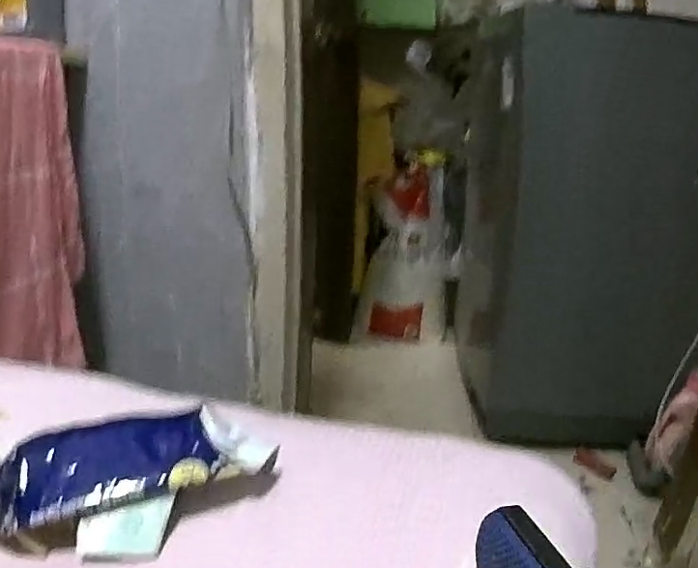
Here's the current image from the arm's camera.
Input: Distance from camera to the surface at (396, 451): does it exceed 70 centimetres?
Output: No
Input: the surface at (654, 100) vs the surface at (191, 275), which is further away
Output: The surface at (654, 100) is the more distant one.
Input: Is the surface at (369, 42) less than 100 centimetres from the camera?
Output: No
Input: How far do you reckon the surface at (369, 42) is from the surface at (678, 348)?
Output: Straight line: 112.5 centimetres.
